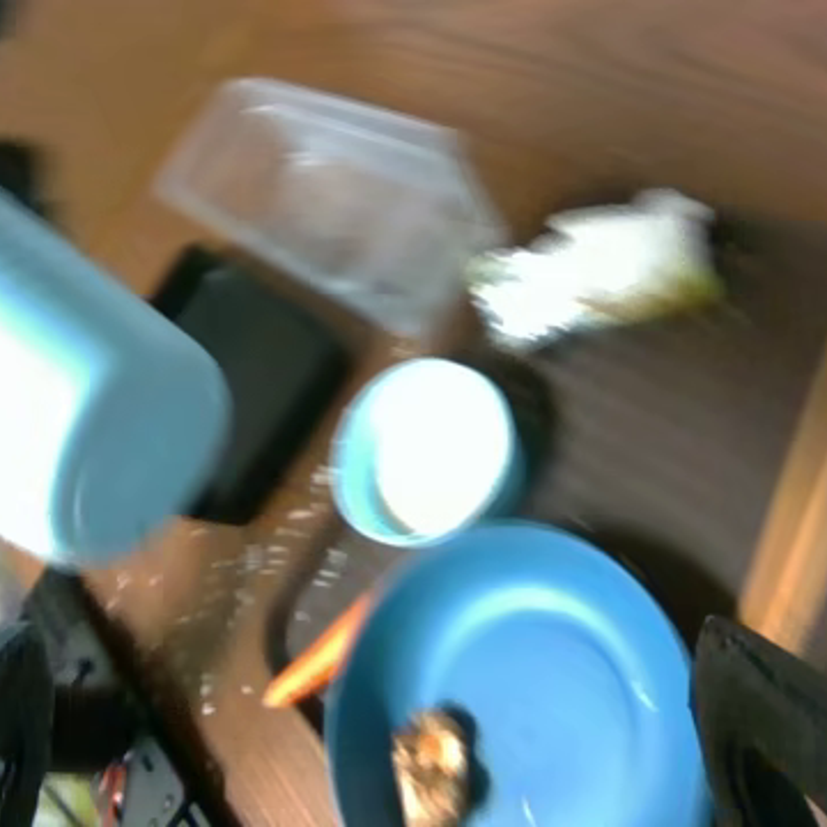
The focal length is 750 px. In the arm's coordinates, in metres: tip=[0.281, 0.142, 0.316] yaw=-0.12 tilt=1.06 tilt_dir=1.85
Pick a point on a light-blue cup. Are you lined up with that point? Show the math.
Light-blue cup: at (433, 412)
Where the gripper would land if lowered straight down: (794, 786)
Error right in the image ~ -0.164 m
Error up in the image ~ 0.229 m
Image right, in the arm's axes = (cos(yaw), sin(yaw)) = (cos(-0.12), sin(-0.12)) = (0.993, -0.120)
Image up, in the arm's axes = (-sin(yaw), cos(yaw)) = (0.120, 0.993)
Move = error right * image right + error up * image up = -0.164 * (0.993, -0.120) + 0.229 * (0.120, 0.993) = (-0.135, 0.247) m
New position = tip + move = (0.281, 0.142) + (-0.135, 0.247) = (0.146, 0.389) m
Length of the move = sqrt((-0.135)**2 + 0.247**2) = 0.281 m
Lined up (within 0.02 m)? 0.281 >= 0.02, so no
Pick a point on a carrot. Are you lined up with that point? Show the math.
Carrot: at (308, 669)
Where the gripper would land if lowered straight down: (794, 786)
Error right in the image ~ -0.258 m
Error up in the image ~ 0.071 m
Image right, in the arm's axes = (cos(yaw), sin(yaw)) = (cos(-0.12), sin(-0.12)) = (0.993, -0.120)
Image up, in the arm's axes = (-sin(yaw), cos(yaw)) = (0.120, 0.993)
Move = error right * image right + error up * image up = -0.258 * (0.993, -0.120) + 0.071 * (0.120, 0.993) = (-0.248, 0.101) m
New position = tip + move = (0.281, 0.142) + (-0.248, 0.101) = (0.033, 0.243) m
Length of the move = sqrt((-0.248)**2 + 0.101**2) = 0.268 m
Lined up (within 0.02 m)? 0.268 >= 0.02, so no
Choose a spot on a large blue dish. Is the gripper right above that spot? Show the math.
Large blue dish: at (518, 632)
Where the gripper would land if lowered straight down: (794, 786)
Error right in the image ~ -0.123 m
Error up in the image ~ 0.081 m
Image right, in the arm's axes = (cos(yaw), sin(yaw)) = (cos(-0.12), sin(-0.12)) = (0.993, -0.120)
Image up, in the arm's axes = (-sin(yaw), cos(yaw)) = (0.120, 0.993)
Move = error right * image right + error up * image up = -0.123 * (0.993, -0.120) + 0.081 * (0.120, 0.993) = (-0.112, 0.095) m
New position = tip + move = (0.281, 0.142) + (-0.112, 0.095) = (0.169, 0.237) m
Length of the move = sqrt((-0.112)**2 + 0.095**2) = 0.147 m
Lined up (within 0.02 m)? 0.147 >= 0.02, so no
